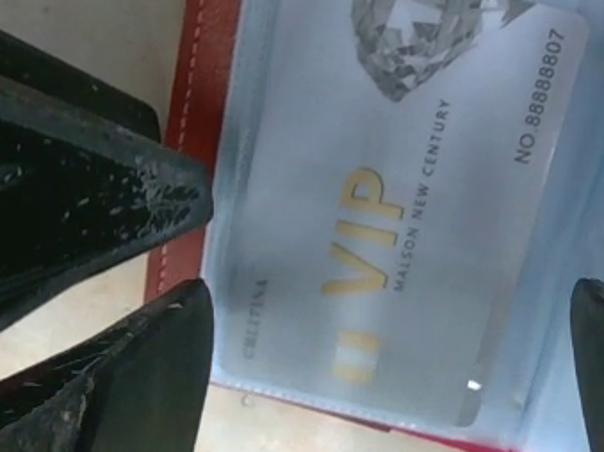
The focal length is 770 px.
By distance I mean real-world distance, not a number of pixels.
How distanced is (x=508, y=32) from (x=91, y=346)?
8.4 centimetres

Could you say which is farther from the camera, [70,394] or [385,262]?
[385,262]

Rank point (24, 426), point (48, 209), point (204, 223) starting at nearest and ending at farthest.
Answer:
point (24, 426), point (48, 209), point (204, 223)

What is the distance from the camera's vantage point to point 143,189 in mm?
134

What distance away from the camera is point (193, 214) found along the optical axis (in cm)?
14.4

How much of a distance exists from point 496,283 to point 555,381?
0.026 metres

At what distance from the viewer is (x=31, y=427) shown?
84mm

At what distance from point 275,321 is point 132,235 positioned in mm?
37

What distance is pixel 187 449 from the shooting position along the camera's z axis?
0.136 meters

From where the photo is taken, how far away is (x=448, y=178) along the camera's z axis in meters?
0.141

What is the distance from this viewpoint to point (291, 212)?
154mm

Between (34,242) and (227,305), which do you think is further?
(227,305)

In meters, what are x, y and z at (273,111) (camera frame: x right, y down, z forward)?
(-0.005, -0.022, 0.150)

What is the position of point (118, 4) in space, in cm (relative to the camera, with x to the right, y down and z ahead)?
(-3.6, -4.5, 16.0)

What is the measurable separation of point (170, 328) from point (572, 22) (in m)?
0.085

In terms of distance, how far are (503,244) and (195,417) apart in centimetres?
6.4

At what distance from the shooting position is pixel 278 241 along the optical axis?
6.15 inches

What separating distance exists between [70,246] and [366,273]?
0.054 m

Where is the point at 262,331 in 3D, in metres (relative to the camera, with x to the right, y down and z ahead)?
(-0.007, 0.021, 0.161)

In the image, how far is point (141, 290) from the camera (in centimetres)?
17.9

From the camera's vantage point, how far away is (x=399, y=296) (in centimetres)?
15.1

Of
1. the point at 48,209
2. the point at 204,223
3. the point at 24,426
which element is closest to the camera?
the point at 24,426

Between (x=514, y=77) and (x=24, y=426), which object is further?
(x=514, y=77)
